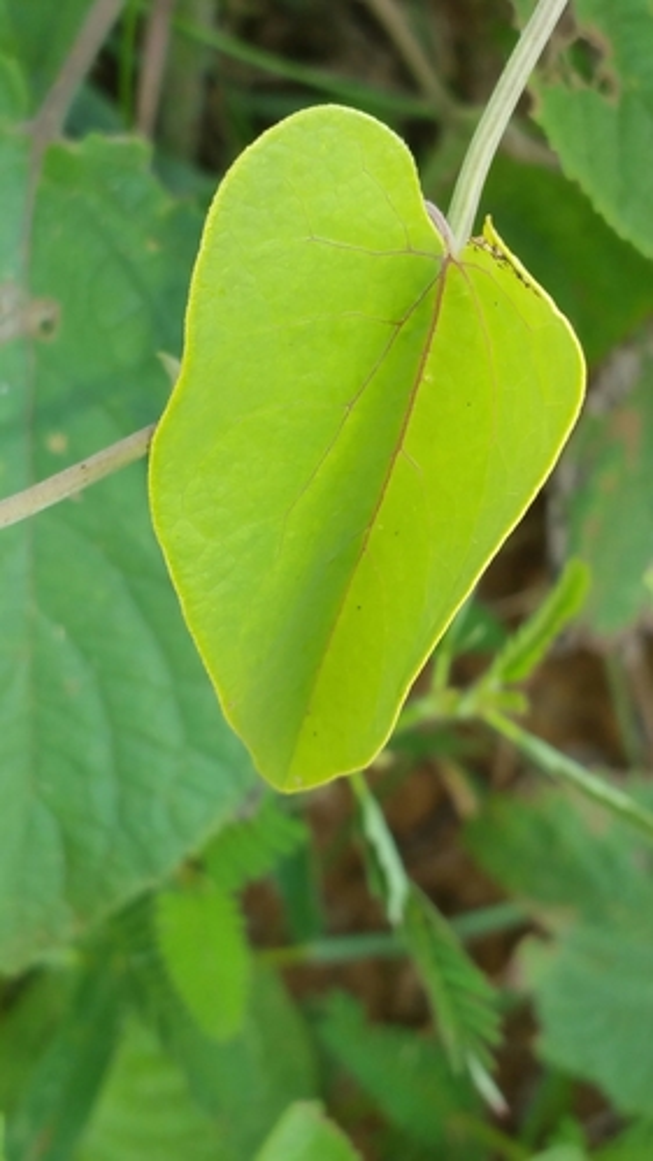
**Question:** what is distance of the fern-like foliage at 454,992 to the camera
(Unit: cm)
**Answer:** about 23.2 centimetres

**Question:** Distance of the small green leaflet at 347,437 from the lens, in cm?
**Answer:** about 16.5 centimetres

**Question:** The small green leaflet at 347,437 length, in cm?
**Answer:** about 5.9 centimetres

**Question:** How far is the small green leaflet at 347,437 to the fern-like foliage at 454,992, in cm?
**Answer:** about 9.4 centimetres

